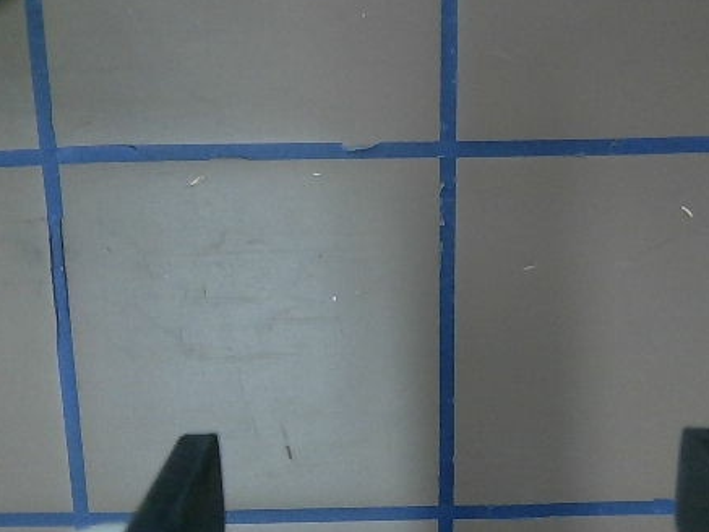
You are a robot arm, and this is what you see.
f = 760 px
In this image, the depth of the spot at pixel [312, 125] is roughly 0.45 meters.
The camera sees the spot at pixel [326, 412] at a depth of 0.49 meters.
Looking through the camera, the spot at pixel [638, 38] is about 0.43 meters away.
